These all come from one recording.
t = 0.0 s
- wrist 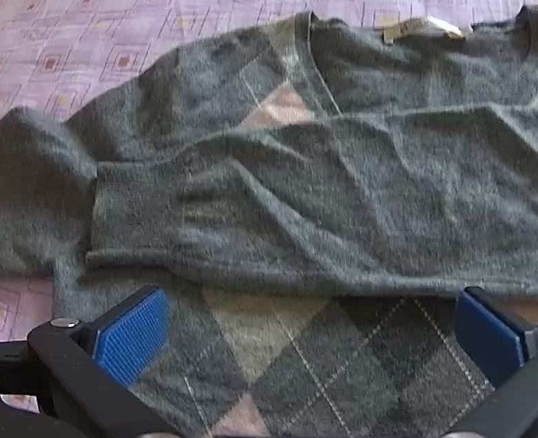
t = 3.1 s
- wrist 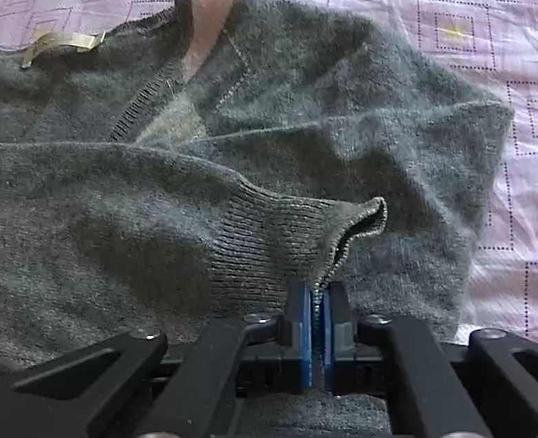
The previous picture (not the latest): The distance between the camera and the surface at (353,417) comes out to 232 mm.
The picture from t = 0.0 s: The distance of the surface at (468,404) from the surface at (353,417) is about 55 mm.
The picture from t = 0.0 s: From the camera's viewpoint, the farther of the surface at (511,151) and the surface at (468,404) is the surface at (511,151).
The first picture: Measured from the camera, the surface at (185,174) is 306 mm away.
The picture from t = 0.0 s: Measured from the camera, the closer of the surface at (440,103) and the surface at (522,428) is the surface at (522,428).
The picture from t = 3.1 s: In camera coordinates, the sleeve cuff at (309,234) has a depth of 184 mm.
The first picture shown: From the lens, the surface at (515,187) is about 252 mm away.
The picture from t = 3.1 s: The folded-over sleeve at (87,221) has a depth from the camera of 215 mm.
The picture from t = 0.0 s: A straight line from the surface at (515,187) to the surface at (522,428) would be 219 mm long.
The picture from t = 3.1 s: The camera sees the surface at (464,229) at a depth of 181 mm.
